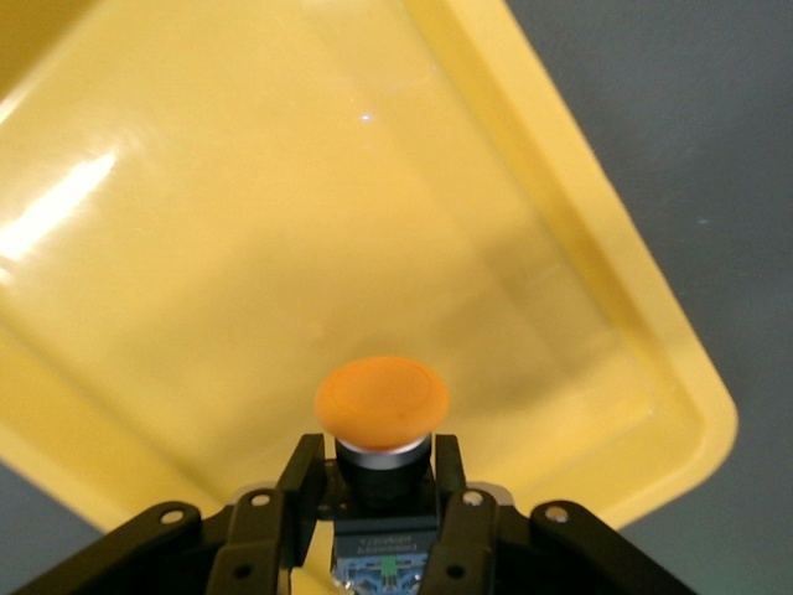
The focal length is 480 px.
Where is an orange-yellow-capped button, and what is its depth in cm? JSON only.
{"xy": [378, 403], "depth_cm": 13.9}
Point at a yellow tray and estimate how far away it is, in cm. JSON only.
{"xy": [260, 195], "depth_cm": 19.2}
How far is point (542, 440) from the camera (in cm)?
24.5
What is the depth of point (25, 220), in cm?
19.2
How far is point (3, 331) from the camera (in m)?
0.208
